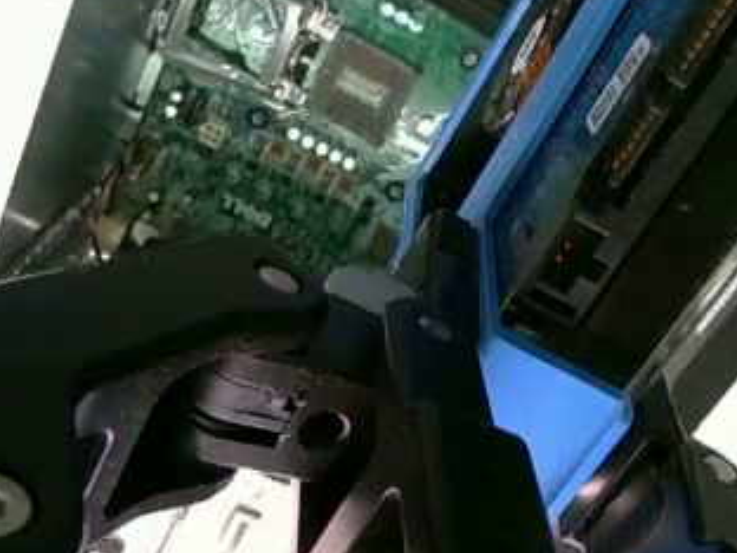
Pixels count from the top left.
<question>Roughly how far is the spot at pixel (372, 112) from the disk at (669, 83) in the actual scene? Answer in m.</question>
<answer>0.344 metres.</answer>
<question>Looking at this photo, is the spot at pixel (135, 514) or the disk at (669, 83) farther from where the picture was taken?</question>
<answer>The disk at (669, 83).</answer>
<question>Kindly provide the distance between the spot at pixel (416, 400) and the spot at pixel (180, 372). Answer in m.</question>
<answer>0.024 metres.</answer>
